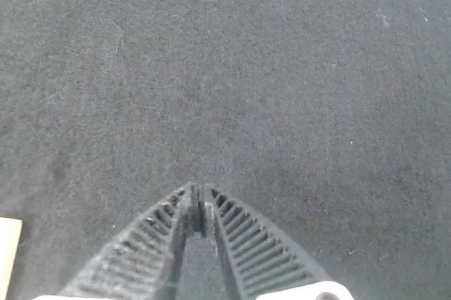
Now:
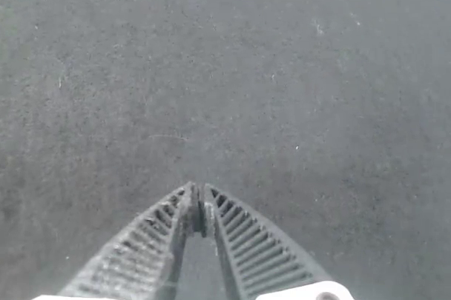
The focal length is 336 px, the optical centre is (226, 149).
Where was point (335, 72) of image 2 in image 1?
[397, 68]
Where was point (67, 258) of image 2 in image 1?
[115, 226]
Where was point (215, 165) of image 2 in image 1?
[266, 151]
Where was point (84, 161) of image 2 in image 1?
[137, 133]
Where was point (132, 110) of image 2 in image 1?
[187, 85]
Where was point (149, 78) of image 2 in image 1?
[206, 54]
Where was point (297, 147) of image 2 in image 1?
[350, 143]
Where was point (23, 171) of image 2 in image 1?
[77, 136]
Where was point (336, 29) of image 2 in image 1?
[403, 23]
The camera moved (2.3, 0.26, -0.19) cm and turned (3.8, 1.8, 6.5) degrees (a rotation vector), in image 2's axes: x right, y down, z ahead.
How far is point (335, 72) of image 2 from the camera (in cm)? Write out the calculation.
Same point in image 1: (397, 68)
Lens distortion: small
With the camera's turn undone = (397, 68) rotated by (-3.8, -1.8, -6.5) degrees = (373, 75)
Disparity in x = 373 - 335 = 38 px
Pixels from centre = 373 - 226 = 147 px
Depth = (focal length · move right - pixels from centre · move ahead) / disparity = (336 · 2.3 - 147 · (-0.19)) / 38 = (772.8 - (-27.93)) / 38 = 800.73 / 38 = 21.1 cm
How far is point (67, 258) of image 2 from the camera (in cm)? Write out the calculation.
Same point in image 1: (115, 226)
Lens distortion: small
With the camera's turn undone = (115, 226) rotated by (-3.8, -1.8, -6.5) degrees = (112, 264)
Disparity in x = 112 - 67 = 45 px
Pixels from centre = 112 - 226 = -114 px
Depth = (focal length · move right - pixels from centre · move ahead) / disparity = (336 · 2.3 - (-114) · (-0.19)) / 45 = (772.8 - 21.66) / 45 = 751.14 / 45 = 16.7 cm
